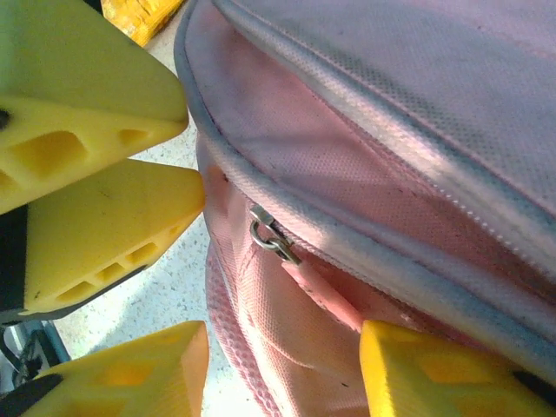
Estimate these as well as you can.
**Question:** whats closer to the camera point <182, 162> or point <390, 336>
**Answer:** It looks like point <390, 336> is nearer.

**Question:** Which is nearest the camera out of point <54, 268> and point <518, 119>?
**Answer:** Point <518, 119>, by the look of it.

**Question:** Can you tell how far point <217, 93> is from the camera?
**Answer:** 4.0 in, roughly.

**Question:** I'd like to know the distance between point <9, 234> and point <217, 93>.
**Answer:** Looks like 3.0 in.

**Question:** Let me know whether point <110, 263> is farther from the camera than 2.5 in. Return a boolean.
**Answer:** True

